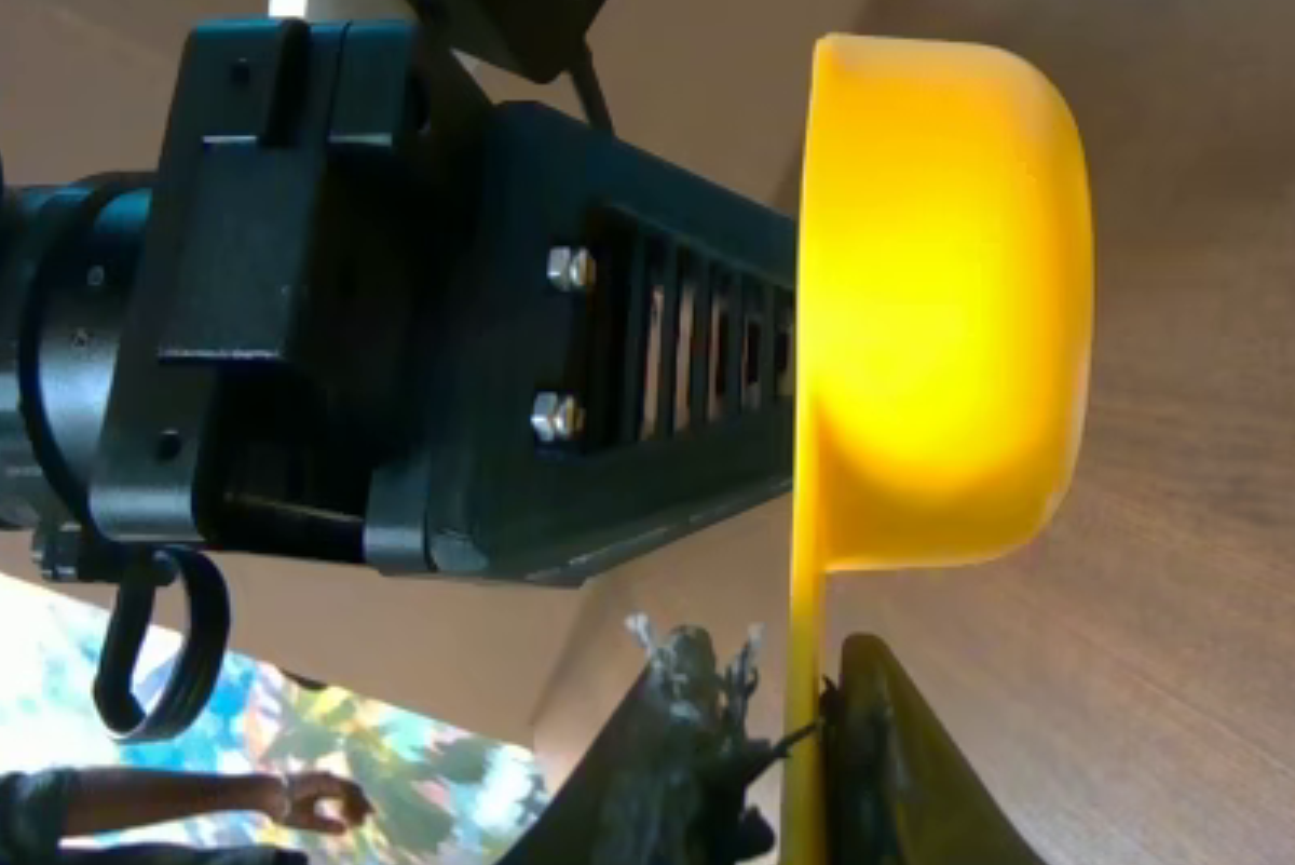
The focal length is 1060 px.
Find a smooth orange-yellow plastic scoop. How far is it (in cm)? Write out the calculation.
Position in the image: (946, 244)
Edge pixels: (797, 381), (1082, 392)
Span in pixels = √((1082 − 797)² + (392 − 381)²) = 285 px
True span ≈ 2.9 cm
Depth = focal length × true span ÷ span in pixels = 1060 × 2.9 ÷ 285 = 10.8 cm
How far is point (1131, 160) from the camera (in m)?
0.501
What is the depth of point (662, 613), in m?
0.769
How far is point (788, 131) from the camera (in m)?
1.005
